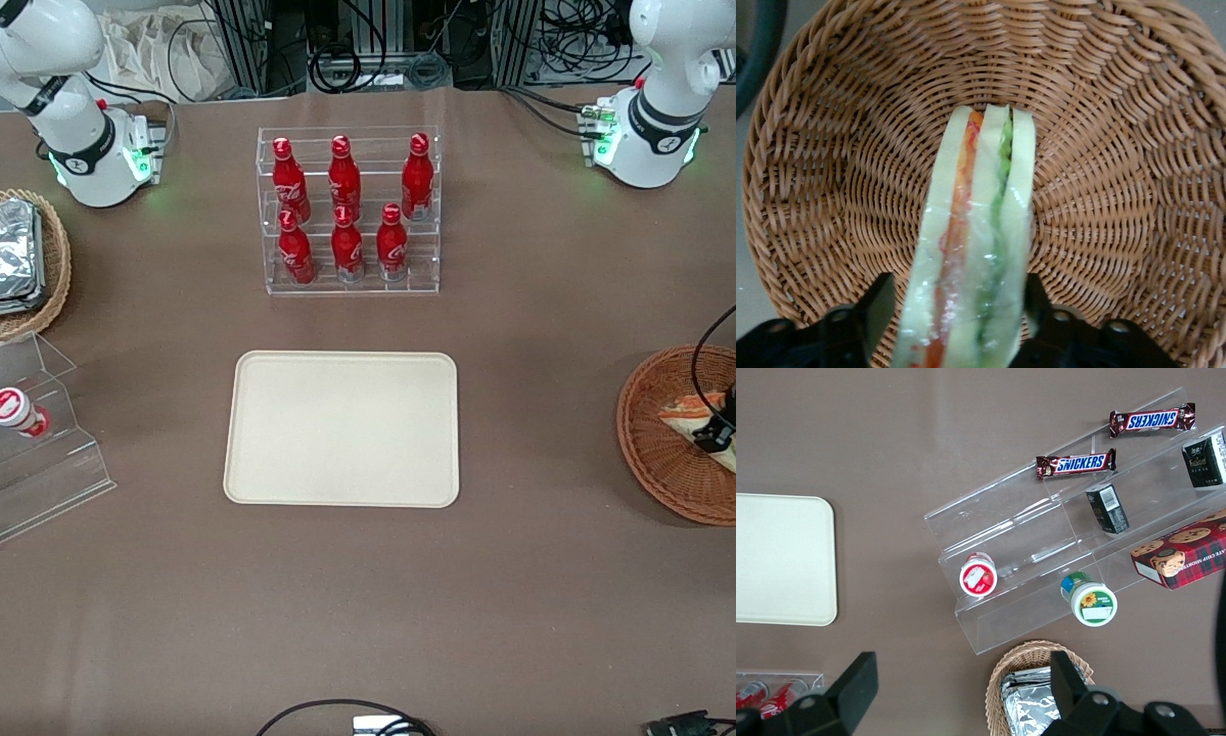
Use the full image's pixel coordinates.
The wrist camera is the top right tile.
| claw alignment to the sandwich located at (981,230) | Right by 1 cm; up by 4 cm. |
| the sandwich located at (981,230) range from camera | 14 cm. |
